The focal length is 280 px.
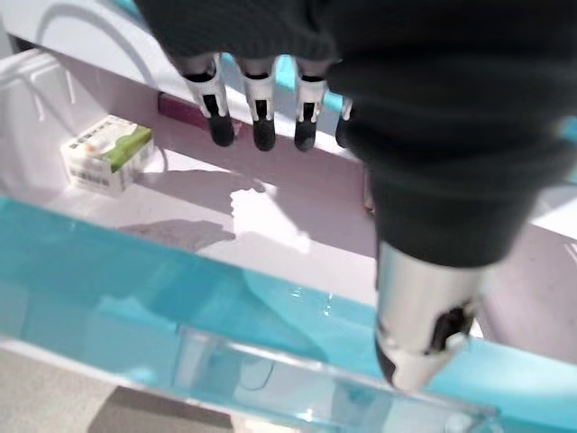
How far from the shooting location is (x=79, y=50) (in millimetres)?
180
